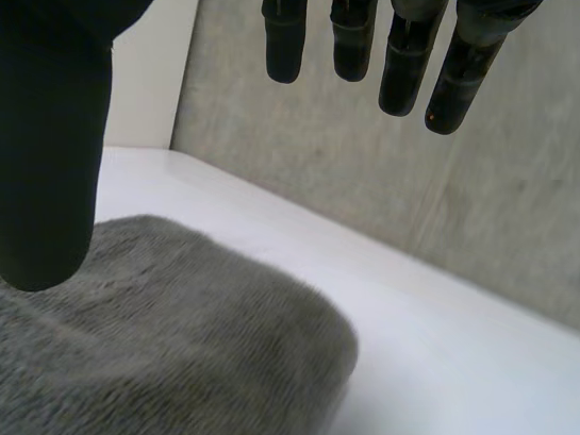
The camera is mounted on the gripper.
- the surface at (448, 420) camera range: 33 centimetres
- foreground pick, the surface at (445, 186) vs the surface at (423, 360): the surface at (423, 360)
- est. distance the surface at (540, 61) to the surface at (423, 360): 41 centimetres
